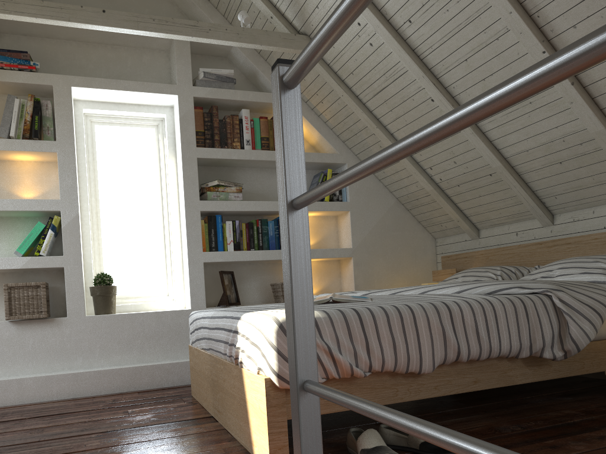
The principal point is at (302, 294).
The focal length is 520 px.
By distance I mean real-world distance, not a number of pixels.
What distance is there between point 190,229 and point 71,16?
4.09ft

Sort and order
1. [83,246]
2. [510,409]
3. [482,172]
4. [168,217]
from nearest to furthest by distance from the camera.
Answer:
1. [510,409]
2. [482,172]
3. [83,246]
4. [168,217]

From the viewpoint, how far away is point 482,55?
232 centimetres

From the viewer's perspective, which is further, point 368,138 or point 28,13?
point 368,138

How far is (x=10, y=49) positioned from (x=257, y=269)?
1965 mm

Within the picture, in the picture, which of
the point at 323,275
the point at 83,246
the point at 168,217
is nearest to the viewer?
the point at 83,246

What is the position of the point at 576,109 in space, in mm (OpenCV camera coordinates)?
(1149, -779, 2184)

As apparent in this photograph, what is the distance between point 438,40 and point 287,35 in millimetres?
912

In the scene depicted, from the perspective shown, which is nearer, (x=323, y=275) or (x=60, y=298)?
(x=60, y=298)

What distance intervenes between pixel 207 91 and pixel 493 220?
77.2 inches

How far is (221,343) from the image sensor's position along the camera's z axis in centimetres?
197

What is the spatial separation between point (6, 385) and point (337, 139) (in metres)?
2.53

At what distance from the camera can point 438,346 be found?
162cm

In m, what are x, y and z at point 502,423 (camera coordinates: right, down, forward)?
(0.70, 0.46, 1.83)

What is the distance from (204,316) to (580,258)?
5.64 ft

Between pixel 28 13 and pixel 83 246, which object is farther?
pixel 83 246

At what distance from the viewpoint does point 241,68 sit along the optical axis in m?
3.52

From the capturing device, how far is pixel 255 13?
3088mm

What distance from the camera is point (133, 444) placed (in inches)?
73.2

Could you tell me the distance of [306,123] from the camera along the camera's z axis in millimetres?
3550

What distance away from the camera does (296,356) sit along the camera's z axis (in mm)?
708

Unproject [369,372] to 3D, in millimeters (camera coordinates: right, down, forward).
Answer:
(201, 236, 1572)

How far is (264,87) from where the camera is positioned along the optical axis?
3519 mm
